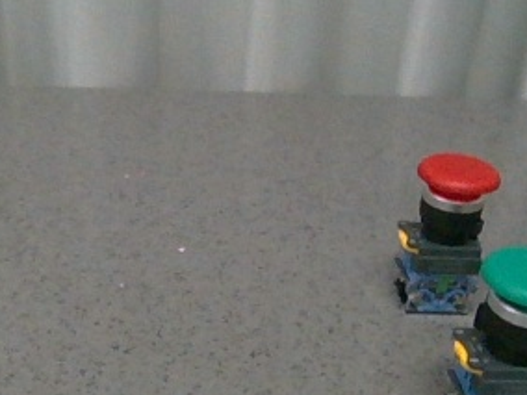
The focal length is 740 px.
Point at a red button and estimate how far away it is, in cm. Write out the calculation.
Pixel: (459, 177)
Endpoints: (422, 178), (500, 178)
Apparent size = 500 - 422 = 78 px
Physical size ≈ 3.5 cm
Depth = focal length · physical size / apparent size = 740 · 3.5 / 78 = 33.2 cm
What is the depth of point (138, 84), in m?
0.69
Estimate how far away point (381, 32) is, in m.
0.66
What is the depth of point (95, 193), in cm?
49.6
